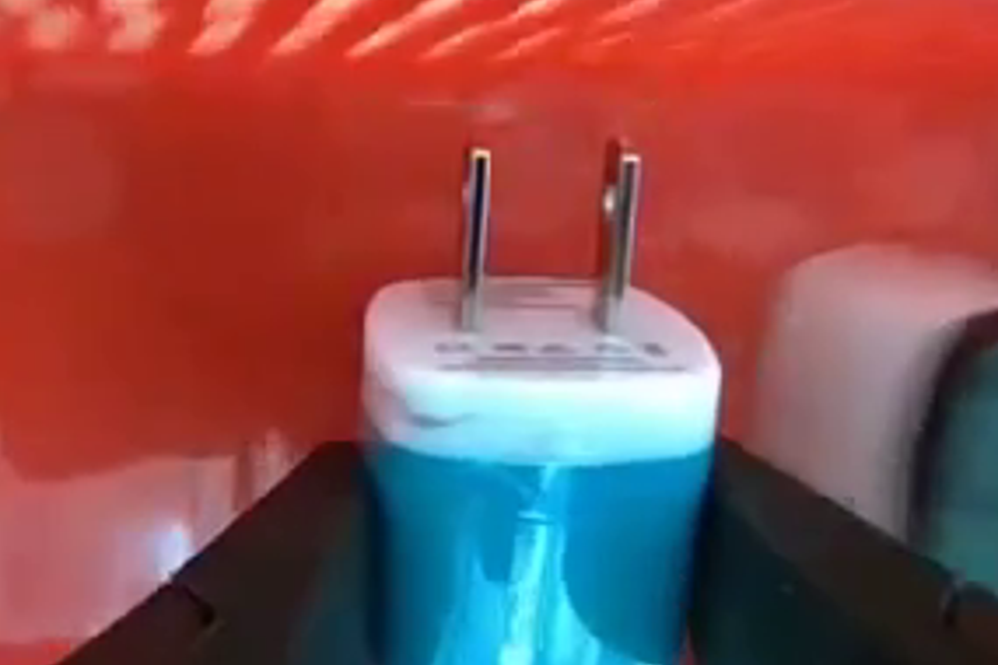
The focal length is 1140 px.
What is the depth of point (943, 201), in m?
0.132
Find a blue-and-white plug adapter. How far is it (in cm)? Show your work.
Position in the image: (541, 376)
Endpoints: (369, 446), (712, 446)
Apparent size = 712 - 369 = 343 px
Actual size ≈ 2.8 cm
Distance = focal length * actual size / apparent size = 1140 * 2.8 / 343 = 9.3 cm
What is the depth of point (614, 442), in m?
0.090
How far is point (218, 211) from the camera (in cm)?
11.4
